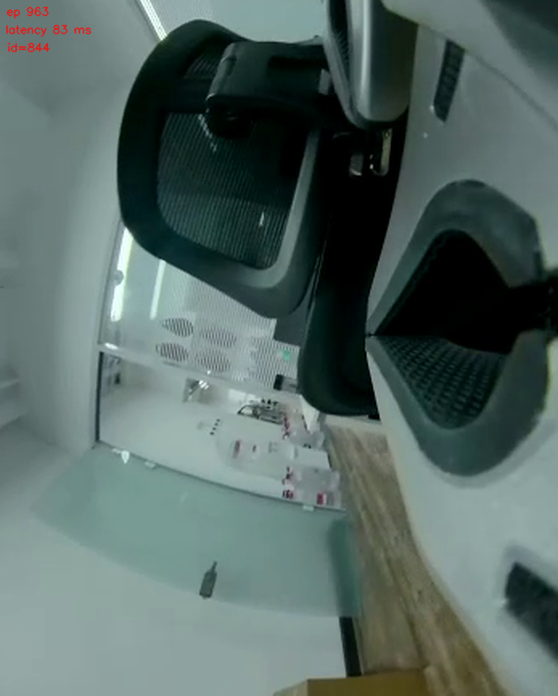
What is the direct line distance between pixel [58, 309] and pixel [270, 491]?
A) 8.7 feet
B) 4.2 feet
A
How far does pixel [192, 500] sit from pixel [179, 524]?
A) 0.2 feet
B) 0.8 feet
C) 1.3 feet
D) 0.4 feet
B
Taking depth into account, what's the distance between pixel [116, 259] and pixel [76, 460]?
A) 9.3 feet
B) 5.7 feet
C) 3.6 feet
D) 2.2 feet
B
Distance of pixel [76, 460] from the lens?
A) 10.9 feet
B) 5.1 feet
B
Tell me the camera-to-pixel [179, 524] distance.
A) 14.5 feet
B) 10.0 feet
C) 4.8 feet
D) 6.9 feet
C
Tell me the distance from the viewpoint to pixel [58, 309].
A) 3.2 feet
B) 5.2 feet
B
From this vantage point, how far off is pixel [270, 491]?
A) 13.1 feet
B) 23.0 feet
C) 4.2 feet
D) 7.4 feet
D
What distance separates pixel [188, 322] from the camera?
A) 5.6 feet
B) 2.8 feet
A
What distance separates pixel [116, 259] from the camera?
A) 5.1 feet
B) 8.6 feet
A
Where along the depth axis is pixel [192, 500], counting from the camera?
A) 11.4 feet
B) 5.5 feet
B
